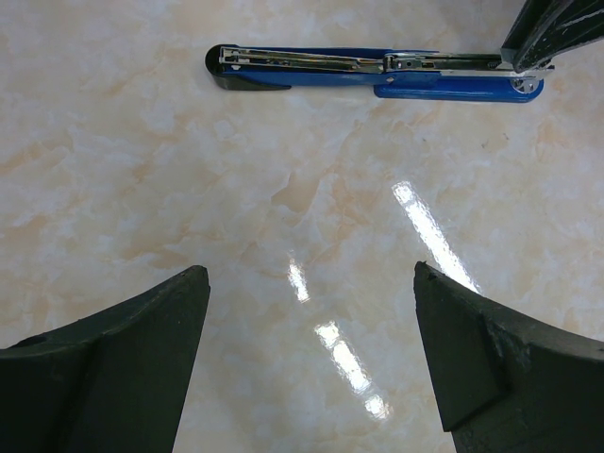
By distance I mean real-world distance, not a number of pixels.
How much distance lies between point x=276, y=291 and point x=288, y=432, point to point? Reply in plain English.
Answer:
Around 10.8 cm.
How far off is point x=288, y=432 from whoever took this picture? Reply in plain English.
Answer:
Looks like 27.9 cm.
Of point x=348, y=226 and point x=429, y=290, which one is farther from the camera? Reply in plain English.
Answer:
Farther: point x=348, y=226
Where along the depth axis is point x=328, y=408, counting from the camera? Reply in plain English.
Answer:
Roughly 28.4 cm from the viewpoint.
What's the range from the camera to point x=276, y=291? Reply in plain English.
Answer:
Close to 29.0 cm.
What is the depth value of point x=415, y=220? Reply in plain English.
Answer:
About 30.7 cm.
